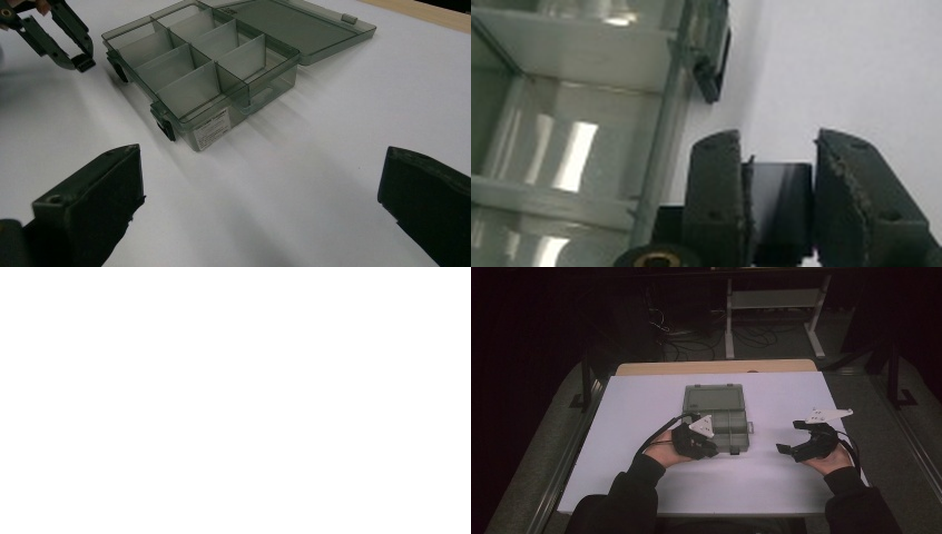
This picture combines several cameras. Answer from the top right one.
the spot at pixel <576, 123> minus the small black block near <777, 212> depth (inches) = 4.0
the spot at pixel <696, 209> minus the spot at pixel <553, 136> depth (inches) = -4.4
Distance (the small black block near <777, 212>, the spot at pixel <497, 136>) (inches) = 5.1
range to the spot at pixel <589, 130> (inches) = 7.6
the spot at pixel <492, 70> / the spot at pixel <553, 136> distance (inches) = 1.1
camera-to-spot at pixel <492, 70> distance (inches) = 7.2
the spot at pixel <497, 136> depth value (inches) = 7.5
